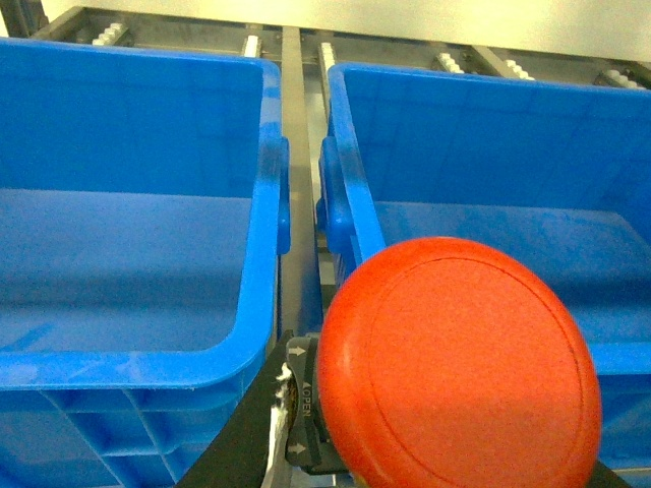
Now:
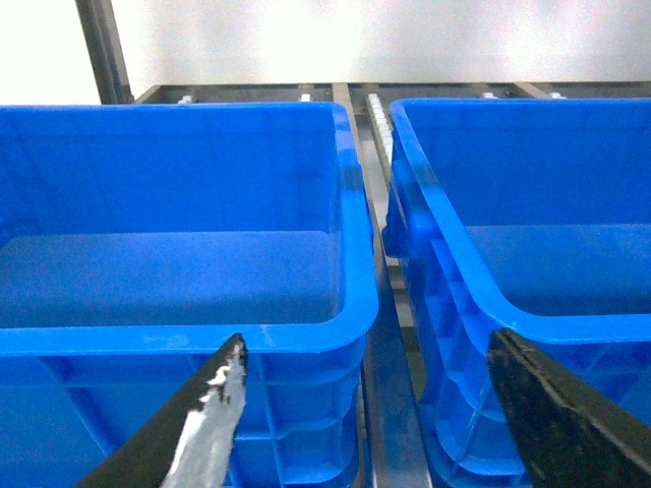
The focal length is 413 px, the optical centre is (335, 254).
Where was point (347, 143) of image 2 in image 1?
[273, 115]
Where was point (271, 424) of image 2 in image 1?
[155, 442]
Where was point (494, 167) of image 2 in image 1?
[436, 144]
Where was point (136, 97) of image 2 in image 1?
[51, 18]
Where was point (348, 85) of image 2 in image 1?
[300, 30]
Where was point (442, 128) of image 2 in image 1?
[384, 99]
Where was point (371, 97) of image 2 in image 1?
[324, 46]
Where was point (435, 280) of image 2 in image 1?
hidden
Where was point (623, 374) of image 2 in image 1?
hidden
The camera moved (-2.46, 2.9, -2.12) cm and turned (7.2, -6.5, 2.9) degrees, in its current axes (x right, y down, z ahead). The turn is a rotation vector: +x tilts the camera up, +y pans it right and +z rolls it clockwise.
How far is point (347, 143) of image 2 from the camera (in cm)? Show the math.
In image 1: (273, 115)
Lens distortion: small
Without the rotation = (273, 115) rotated by (-7.2, 6.5, -2.9) degrees = (316, 174)
Disparity in x = 316 - 347 = -31 px
Pixels from centre = 316 - 335 = -19 px
Depth = (focal length · move right - pixels from centre · move ahead) / disparity = (413 · (-2.46) - (-19) · (-2.12)) / (-31) = (-1015.98 - 40.28) / (-31) = -1056.26 / (-31) = 34.1 cm
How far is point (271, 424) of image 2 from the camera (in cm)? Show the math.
In image 1: (155, 442)
Lens distortion: small
Without the rotation = (155, 442) rotated by (-7.2, 6.5, -2.9) degrees = (209, 507)
Disparity in y = 507 - 424 = 83 px
Pixels from centre = 507 - 254 = 253 px
Depth = (focal length · move down - pixels from centre · move ahead) / disparity = (413 · 2.9 - 253 · (-2.12)) / 83 = (1197.7 - (-536.36)) / 83 = 1734.06 / 83 = 20.9 cm
